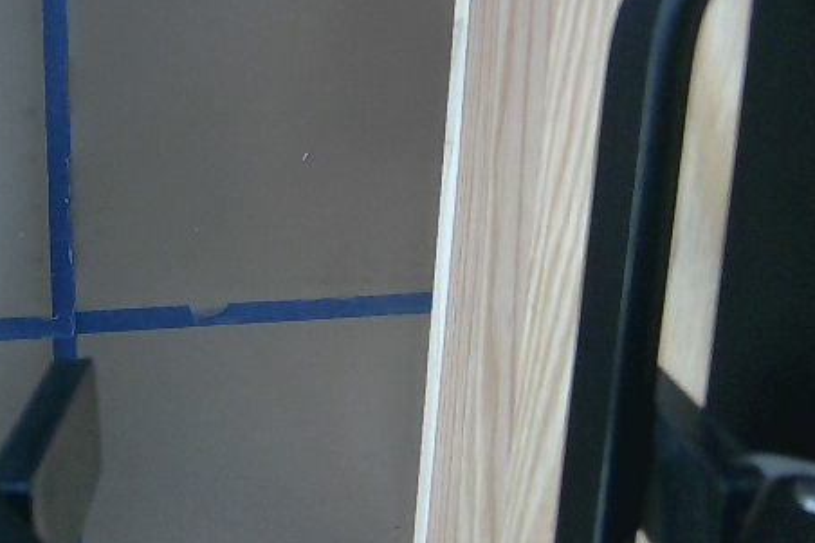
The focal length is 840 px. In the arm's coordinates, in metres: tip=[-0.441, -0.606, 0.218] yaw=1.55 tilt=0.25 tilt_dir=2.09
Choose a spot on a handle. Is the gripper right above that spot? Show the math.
Handle: at (635, 291)
Where the gripper would land: (220, 230)
Gap right in the picture ≈ 0.030 m
Gap up in the picture ≈ 0.026 m (measured in the arm's xy plane; from this camera angle, the point appears below the landing spot)
Picture right, in the arm's axes = (cos(yaw), sin(yaw)) = (cos(1.55), sin(1.55)) = (0.021, 1.000)
Picture up, in the arm's axes = (-sin(yaw), cos(yaw)) = (-1.000, 0.021)
Move = gap right · picture right + gap up · picture up = 0.030 · (0.021, 1.000) + 0.026 · (-1.000, 0.021) = (-0.025, 0.031) m
Target = tip + move = (-0.441, -0.606) + (-0.025, 0.031) = (-0.466, -0.575) m
Distance to move = √((-0.025)² + 0.031²) = 0.040 m
Lined up (within 0.02 m)? 0.040 ≥ 0.02, so no
